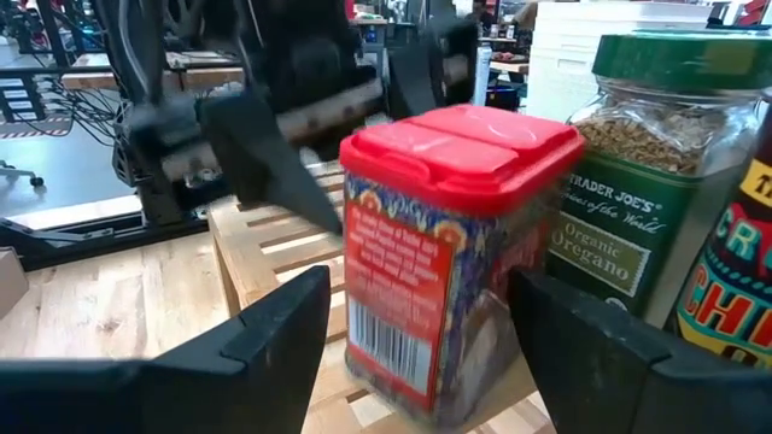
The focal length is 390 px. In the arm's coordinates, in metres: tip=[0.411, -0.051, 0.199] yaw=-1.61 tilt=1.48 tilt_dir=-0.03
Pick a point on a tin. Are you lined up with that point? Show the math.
Tin: at (452, 241)
Where the gripper would land if lowered straight down: (422, 283)
Offset right in the picture ≈ 0.005 m
Offset up in the picture ≈ -0.017 m, ignoring height (the point only appears above the landing spot because of the viewpoint)
Picture right, in the arm's axes = (cos(yaw), sin(yaw)) = (cos(-1.61), sin(-1.61)) = (-0.039, -0.999)
Picture up, in the arm's axes = (-sin(yaw), cos(yaw)) = (0.999, -0.039)
Move = offset right * picture right + offset up * picture up = 0.005 * (-0.039, -0.999) + (-0.017) * (0.999, -0.039) = (-0.017, -0.004) m
New position = tip + move = (0.411, -0.051) + (-0.017, -0.004) = (0.394, -0.055) m
Distance to move = sqrt((-0.017)^2 + (-0.004)^2) = 0.017 m
Lined up (within 0.02 m)? 0.017 < 0.02, so yes
